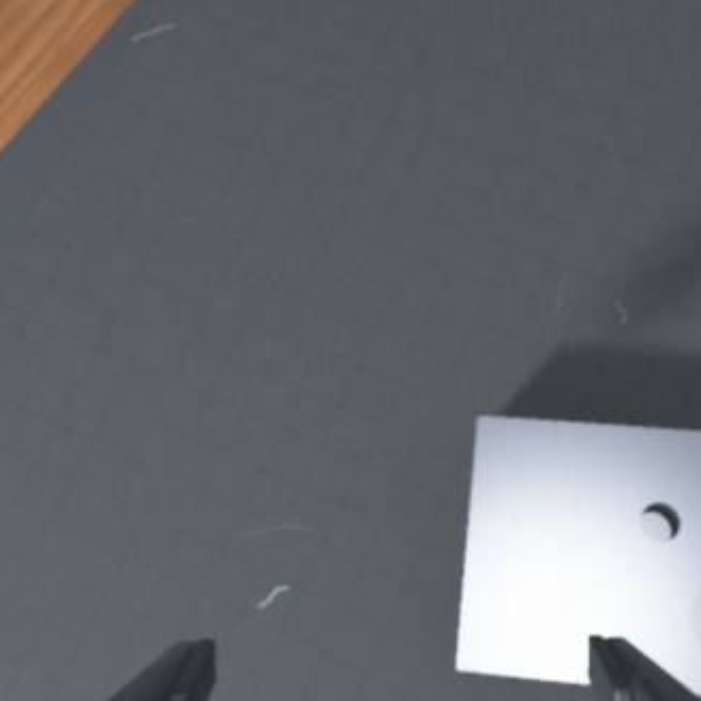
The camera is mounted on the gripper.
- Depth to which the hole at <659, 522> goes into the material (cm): 1.4
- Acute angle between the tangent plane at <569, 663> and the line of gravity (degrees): 90
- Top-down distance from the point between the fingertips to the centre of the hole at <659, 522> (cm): 5.2
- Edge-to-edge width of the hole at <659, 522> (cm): 0.8
